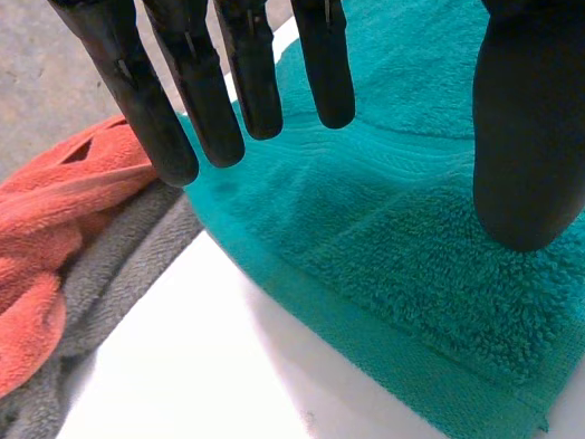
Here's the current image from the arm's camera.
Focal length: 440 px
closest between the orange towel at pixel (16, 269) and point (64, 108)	the orange towel at pixel (16, 269)
